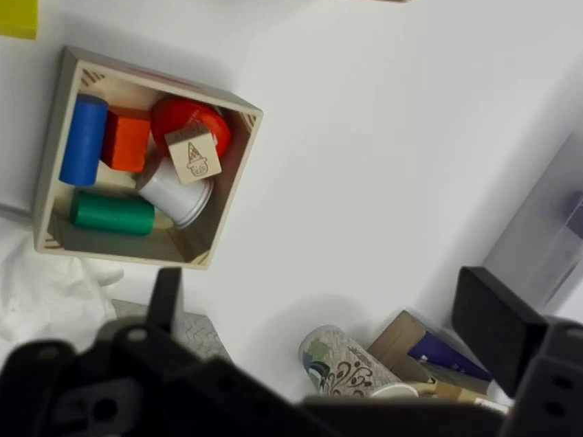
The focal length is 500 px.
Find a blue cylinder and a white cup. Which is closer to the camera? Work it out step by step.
Blue cylinder: pixel (79, 166), depth ≈ 35.3 cm
White cup: pixel (177, 198), depth ≈ 39.1 cm
Depths: 35.3 < 39.1
Answer: blue cylinder
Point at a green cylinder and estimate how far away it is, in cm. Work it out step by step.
Pixel: (100, 212)
Endpoints: (71, 208), (154, 219)
Apparent size = √((154 - 71)² + (219 - 208)²) = 84 px
Actual size ≈ 6.5 cm
Distance from the camera = focal length × actual size / apparent size = 500 × 6.5 / 84 = 38.7 cm
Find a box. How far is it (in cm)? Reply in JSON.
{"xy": [183, 250], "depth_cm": 41.4}
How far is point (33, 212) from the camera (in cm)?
39.3
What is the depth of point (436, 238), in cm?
60.2
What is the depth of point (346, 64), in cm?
44.9
